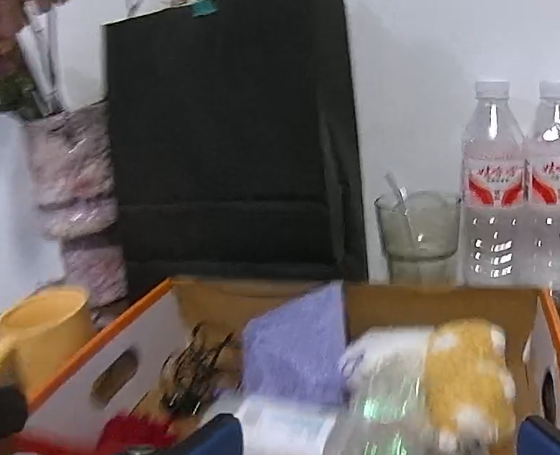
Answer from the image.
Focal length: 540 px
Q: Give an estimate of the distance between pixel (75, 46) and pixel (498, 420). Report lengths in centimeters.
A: about 67.7 cm
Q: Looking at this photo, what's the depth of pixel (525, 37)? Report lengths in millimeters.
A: about 473 mm
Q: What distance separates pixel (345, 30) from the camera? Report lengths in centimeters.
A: about 52.1 cm
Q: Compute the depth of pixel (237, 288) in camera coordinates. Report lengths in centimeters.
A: about 46.9 cm
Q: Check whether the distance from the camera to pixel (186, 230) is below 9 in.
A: no
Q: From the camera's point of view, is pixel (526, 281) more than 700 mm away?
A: no
